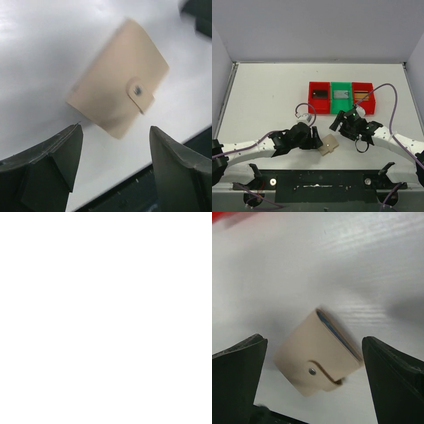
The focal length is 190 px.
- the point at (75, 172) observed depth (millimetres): 136
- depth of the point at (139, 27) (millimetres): 207
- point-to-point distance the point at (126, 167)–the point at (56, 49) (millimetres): 161
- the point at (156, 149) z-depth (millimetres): 117
